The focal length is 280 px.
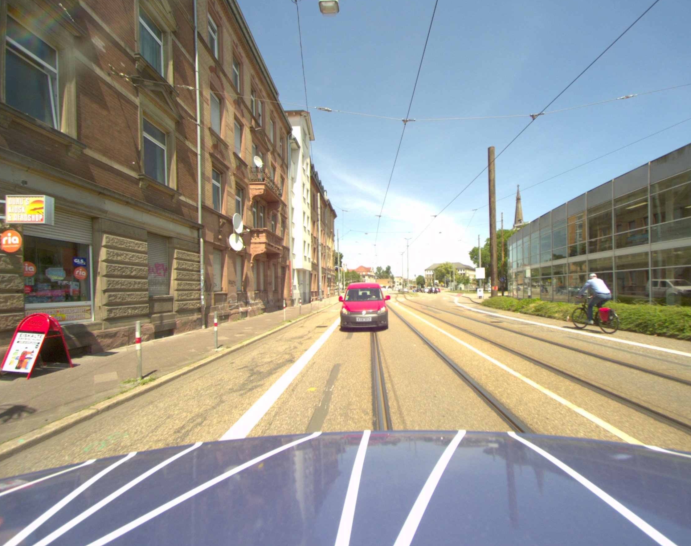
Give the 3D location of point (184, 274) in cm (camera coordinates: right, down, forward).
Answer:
(-571, 8, 1061)

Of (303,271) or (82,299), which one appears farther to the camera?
(303,271)

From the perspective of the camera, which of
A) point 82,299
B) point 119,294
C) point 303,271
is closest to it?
point 82,299

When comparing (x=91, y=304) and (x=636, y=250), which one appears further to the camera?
(x=636, y=250)

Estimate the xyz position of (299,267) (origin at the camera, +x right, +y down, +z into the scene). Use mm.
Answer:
(-4022, -433, 25877)

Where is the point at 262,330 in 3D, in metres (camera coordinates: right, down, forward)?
(-3.35, 2.35, 11.65)

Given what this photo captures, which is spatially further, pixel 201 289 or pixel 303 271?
pixel 303 271

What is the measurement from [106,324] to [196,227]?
4761 millimetres

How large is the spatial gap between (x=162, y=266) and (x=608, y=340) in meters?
14.0

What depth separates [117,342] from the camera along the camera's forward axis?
302 inches

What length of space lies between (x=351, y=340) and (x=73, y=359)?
6.70m

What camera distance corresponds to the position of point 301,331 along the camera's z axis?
1162 cm

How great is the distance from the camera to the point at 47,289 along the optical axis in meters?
6.61

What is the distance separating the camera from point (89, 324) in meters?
7.33

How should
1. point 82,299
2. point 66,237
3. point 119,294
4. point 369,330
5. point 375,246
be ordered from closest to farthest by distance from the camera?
point 66,237 < point 82,299 < point 119,294 < point 369,330 < point 375,246

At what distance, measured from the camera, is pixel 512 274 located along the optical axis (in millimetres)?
29705

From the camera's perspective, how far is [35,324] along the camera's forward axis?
5591 mm

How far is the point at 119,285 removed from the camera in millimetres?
7900

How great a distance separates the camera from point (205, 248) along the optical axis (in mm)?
12008

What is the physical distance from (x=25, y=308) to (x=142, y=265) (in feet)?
8.92

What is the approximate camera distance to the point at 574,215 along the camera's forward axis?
17704mm

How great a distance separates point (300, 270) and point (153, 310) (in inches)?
730

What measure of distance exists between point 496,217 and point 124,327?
23349 mm
